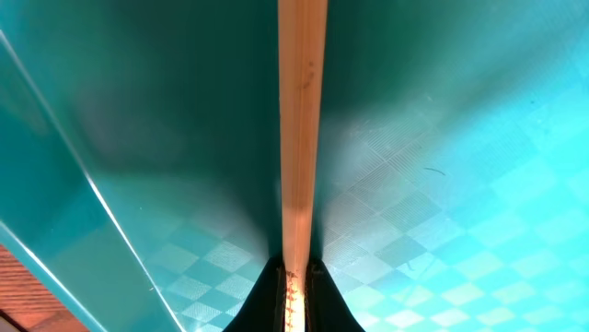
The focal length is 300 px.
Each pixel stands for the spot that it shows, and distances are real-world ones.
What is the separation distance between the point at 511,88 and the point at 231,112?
59mm

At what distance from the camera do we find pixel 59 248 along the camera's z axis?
0.074m

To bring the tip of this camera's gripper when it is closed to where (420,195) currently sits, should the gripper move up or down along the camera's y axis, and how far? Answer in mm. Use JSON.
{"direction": "up", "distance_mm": 26}

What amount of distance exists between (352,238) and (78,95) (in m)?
0.076

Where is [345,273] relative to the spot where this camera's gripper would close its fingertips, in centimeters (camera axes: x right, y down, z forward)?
(1.7, 0.1, 0.3)

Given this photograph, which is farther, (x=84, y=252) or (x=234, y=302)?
(x=234, y=302)

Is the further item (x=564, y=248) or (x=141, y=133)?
(x=564, y=248)

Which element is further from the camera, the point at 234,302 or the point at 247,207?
the point at 234,302

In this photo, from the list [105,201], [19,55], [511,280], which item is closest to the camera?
[19,55]

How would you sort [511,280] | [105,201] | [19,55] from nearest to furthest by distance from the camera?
[19,55] → [105,201] → [511,280]

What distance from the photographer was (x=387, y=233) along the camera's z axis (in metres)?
0.087

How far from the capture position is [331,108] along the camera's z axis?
0.063 meters

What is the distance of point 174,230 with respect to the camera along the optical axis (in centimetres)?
8.5

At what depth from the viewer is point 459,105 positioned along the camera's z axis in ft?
0.207

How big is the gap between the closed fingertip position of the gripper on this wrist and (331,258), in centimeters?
1.3

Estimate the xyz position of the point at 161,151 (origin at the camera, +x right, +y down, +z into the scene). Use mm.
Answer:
(-31, -4, 70)

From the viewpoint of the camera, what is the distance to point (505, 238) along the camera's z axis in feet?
0.295

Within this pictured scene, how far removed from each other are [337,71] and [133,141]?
4.8 cm

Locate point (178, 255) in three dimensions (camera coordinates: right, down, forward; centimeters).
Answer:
(-3.6, 2.8, 9.2)

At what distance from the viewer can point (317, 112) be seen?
0.062 metres

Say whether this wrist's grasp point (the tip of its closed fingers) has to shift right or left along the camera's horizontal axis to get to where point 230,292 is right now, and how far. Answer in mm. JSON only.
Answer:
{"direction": "left", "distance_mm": 22}

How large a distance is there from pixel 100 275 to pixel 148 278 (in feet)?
0.055

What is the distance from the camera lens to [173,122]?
0.065 meters

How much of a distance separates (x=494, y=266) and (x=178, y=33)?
114 mm

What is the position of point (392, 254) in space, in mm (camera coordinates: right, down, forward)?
(30, 27, 93)

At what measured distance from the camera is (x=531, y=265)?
0.098m

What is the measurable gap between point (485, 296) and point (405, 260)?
0.042m
